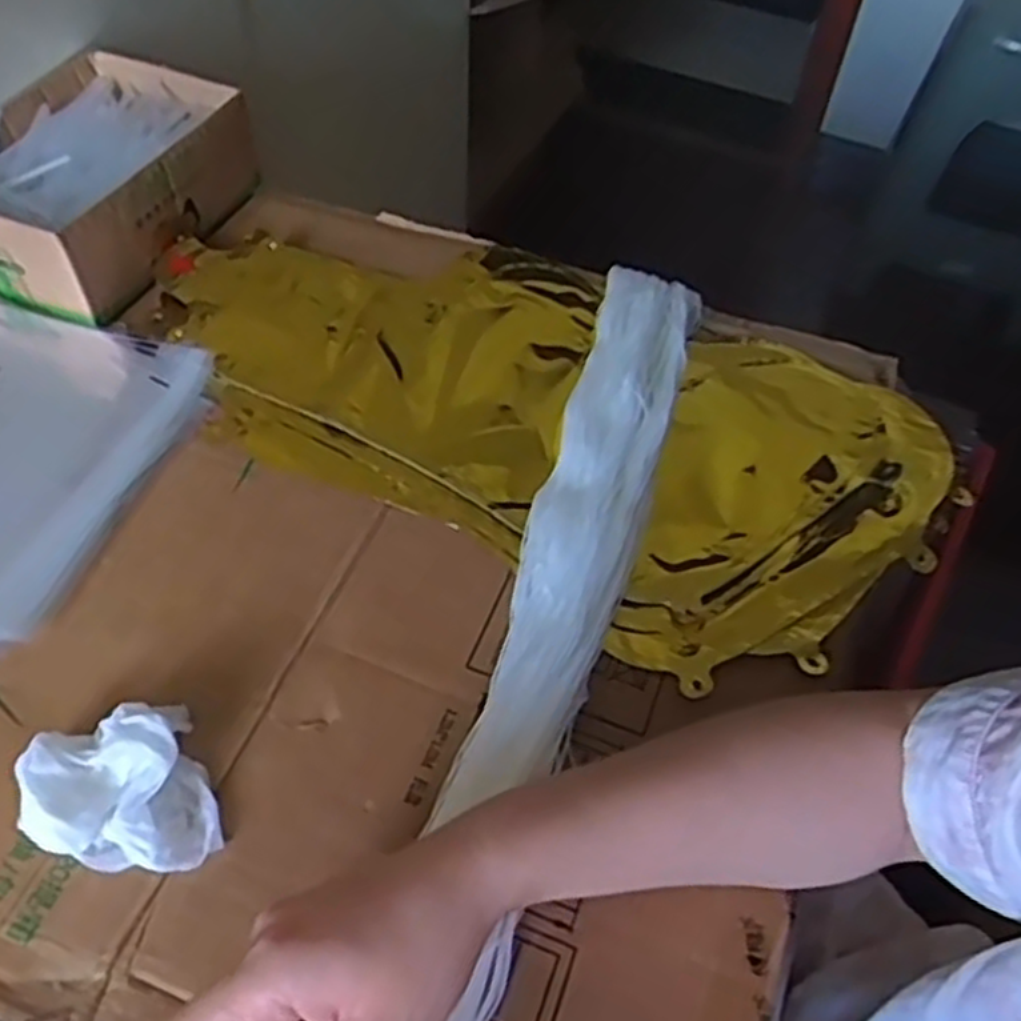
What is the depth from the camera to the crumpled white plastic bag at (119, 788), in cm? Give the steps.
Opposite edges: (16, 819), (220, 819)
True size across the line of sight ~ 8.4 cm
Size in the image = 220 - 16 = 204 px
Focal length ~ 970 px
Distance from the camera = focal length * true size / size in the image = 970 * 8.4 / 204 = 39.9 cm
